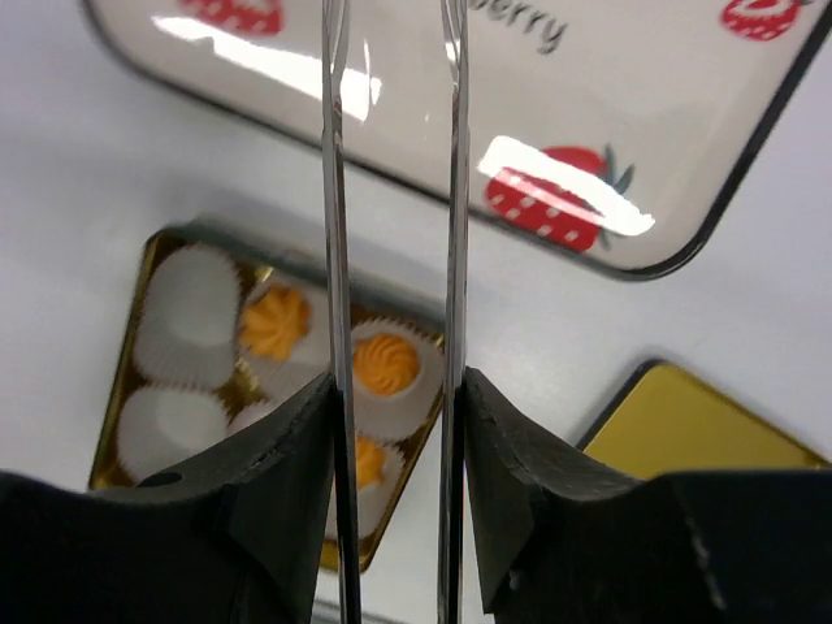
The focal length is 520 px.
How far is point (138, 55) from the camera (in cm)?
26.6
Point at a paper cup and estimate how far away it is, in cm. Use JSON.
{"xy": [183, 347], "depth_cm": 29.5}
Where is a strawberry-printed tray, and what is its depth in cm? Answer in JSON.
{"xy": [622, 116], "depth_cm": 28.5}
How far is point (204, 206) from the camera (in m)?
0.29
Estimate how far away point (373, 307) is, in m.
0.30
